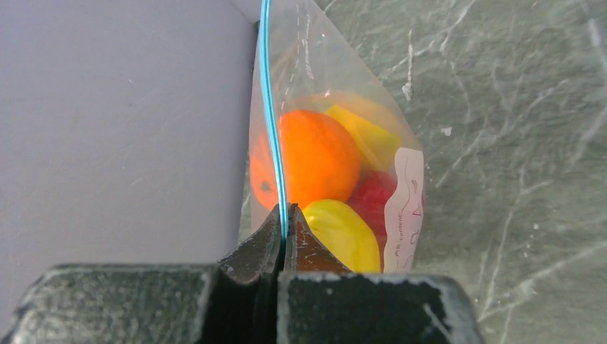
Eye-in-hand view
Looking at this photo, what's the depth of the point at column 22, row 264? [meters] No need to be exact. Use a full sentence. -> Relative to the camera, the point at column 22, row 264 sits at a depth of 0.30 meters.
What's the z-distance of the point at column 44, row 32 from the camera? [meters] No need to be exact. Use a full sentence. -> Along the camera's viewing axis, the point at column 44, row 32 is 0.33 meters out.
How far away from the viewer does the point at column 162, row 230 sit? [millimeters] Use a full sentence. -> The point at column 162, row 230 has a depth from the camera of 432 millimeters.
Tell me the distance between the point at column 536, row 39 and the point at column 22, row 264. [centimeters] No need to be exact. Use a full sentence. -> In the real scene, the point at column 536, row 39 and the point at column 22, row 264 are separated by 59 centimeters, point to point.
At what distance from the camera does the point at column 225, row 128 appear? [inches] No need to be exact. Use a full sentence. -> The depth of the point at column 225, row 128 is 21 inches.
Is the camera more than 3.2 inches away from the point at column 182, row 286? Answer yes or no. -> no
